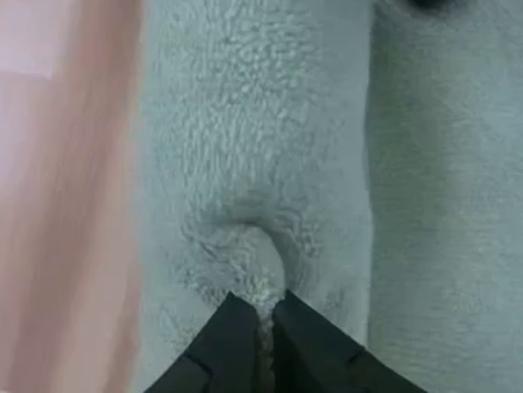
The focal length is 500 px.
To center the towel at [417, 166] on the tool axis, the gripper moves 4.8 centimetres to the right and 2.3 centimetres up.
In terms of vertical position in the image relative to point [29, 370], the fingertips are further up.
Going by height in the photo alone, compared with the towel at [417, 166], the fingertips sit lower.
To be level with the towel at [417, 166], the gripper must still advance 3.5 centimetres.
